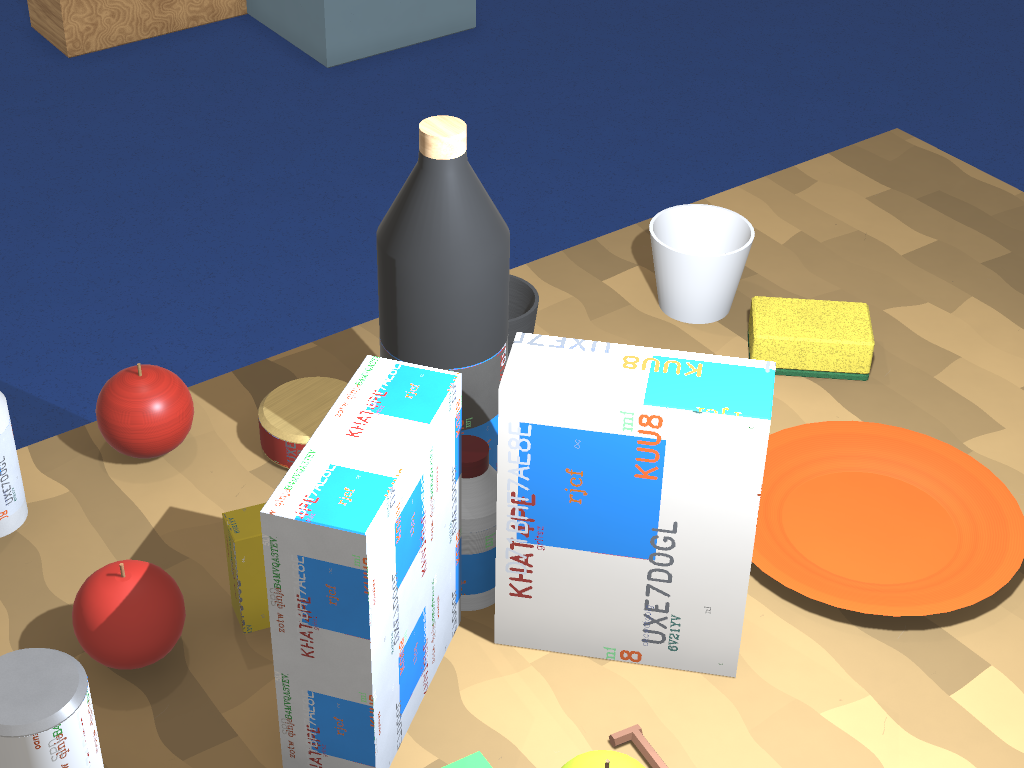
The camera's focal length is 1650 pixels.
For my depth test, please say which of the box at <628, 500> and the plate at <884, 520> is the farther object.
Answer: For the box at <628, 500> versus the plate at <884, 520>, the deeper object is the plate.
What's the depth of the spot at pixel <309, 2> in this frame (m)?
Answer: The range from the camera to the spot at pixel <309, 2> is 3.26m.
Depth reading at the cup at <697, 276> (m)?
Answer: The cup at <697, 276> has a depth from the camera of 1.39m.
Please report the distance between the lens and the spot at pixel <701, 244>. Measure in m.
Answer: The distance from the camera to the spot at pixel <701, 244> comes out to 1.46m.
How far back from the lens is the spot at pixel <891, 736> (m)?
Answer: The depth of the spot at pixel <891, 736> is 1.04m.
